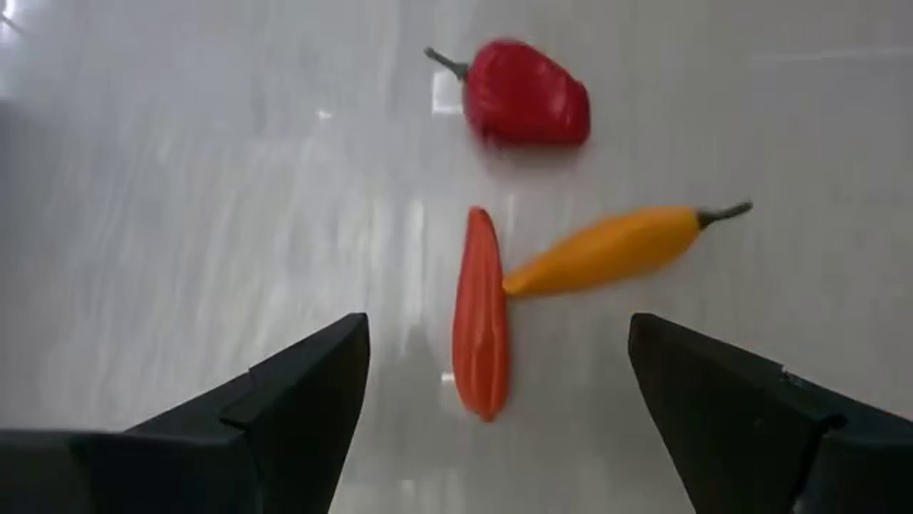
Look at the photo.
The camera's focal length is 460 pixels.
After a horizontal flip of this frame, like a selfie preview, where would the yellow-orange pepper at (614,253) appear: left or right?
left
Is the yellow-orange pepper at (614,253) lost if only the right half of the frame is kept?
no
